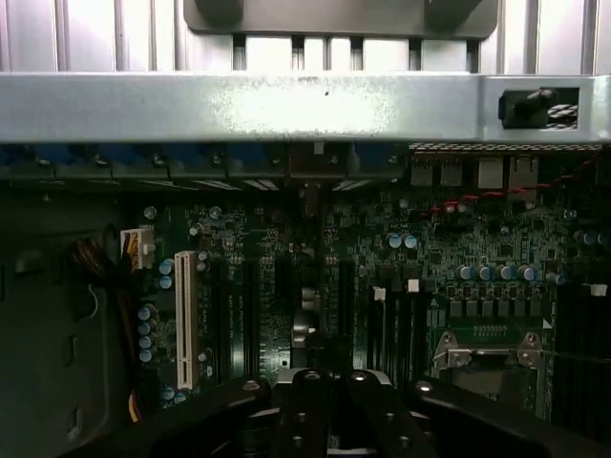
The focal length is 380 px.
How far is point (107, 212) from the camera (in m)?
0.222
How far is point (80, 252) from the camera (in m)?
0.174
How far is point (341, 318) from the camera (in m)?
0.243
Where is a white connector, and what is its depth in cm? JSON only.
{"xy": [185, 274], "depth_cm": 23.0}
